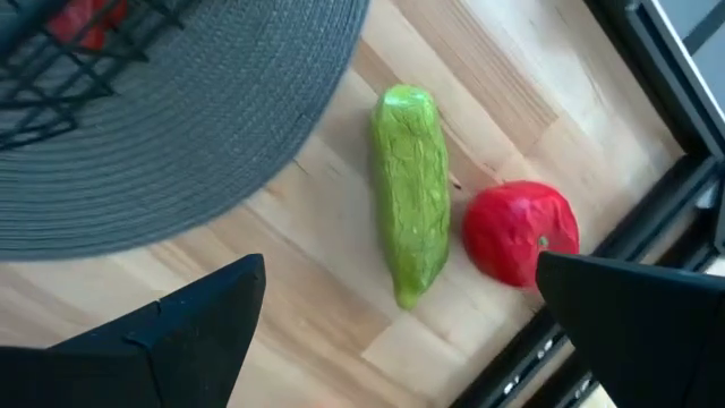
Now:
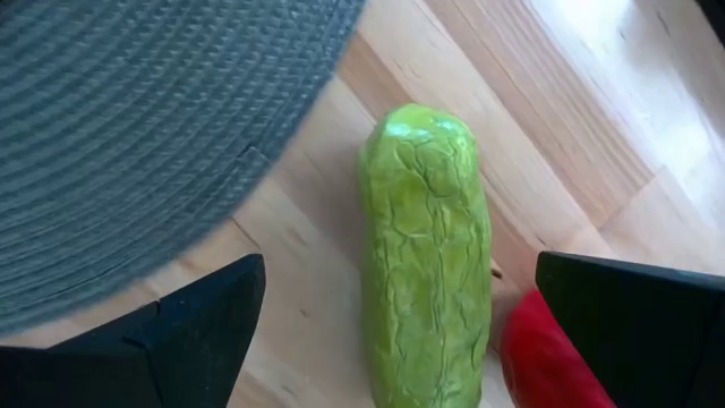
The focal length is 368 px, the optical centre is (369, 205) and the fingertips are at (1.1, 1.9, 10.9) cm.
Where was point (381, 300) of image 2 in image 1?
[388, 196]
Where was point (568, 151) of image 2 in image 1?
[499, 103]
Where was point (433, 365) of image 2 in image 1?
[419, 230]
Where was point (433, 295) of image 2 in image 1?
[415, 190]
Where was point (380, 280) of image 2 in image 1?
[387, 184]
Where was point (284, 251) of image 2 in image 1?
[326, 177]
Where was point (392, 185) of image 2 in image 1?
[390, 130]
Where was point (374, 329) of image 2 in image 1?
[384, 215]
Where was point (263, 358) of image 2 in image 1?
[316, 246]
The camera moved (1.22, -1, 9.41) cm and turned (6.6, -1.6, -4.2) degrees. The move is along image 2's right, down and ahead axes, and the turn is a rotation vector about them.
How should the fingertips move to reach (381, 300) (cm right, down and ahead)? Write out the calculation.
Same point in image 1: (388, 196)
Lens distortion: small
Without the rotation = (388, 196) rotated by (-6.6, 1.6, 4.2) degrees = (397, 240)
Shift in y = 240 − 300 = -60 px
Pixels from centre = 240 − 205 = 35 px
Depth = (focal length × move down − pixels from centre × move ahead) / shift = (368 × (-1) − 35 × 9.41) / (-60) = (-368 − 329.35) / (-60) = -697.35 / (-60) = 11.6 cm
Right of the camera = (x − centre x) × depth / focal length = (381 − 369) × 11.6 / 368 = 0.4 cm
Down from the camera = (y − centre y) × depth / focal length = (300 − 205) × 11.6 / 368 = 3.0 cm
Offset = (right, down, depth) − fingertips = (0.4, 3.0, 11.6) − (1.1, 1.9, 10.9) = (-0.7, 1.1, 0.7) cm
Between the fingers? maybe
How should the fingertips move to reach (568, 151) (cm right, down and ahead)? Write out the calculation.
Same point in image 1: (499, 103)
Lens distortion: small
Without the rotation = (499, 103) rotated by (-6.6, 1.6, 4.2) degrees = (513, 157)
Shift in x = 513 − 568 = -55 px
Pixels from centre = 513 − 369 = 144 px
Depth = (focal length × move right − pixels from centre × move ahead) / shift = (368 × 1.22 − 144 × 9.41) / (-55) = (448.96 − 1355.04) / (-55) = -906.08 / (-55) = 16.5 cm
Right of the camera = (x − centre x) × depth / focal length = (568 − 369) × 16.5 / 368 = 8.9 cm
Down from the camera = (y − centre y) × depth / focal length = (151 − 205) × 16.5 / 368 = -2.4 cm
Offset = (right, down, depth) − fingertips = (8.9, -2.4, 16.5) − (1.1, 1.9, 10.9) = (7.8, -4.3, 5.6) cm
Between the fingers? no
